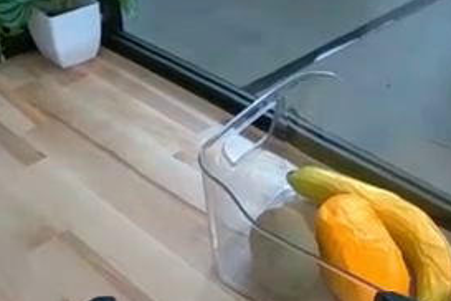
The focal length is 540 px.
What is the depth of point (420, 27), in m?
2.666
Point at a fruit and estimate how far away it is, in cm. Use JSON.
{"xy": [283, 268], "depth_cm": 37.8}
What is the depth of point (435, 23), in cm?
269.5
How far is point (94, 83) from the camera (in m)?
0.623
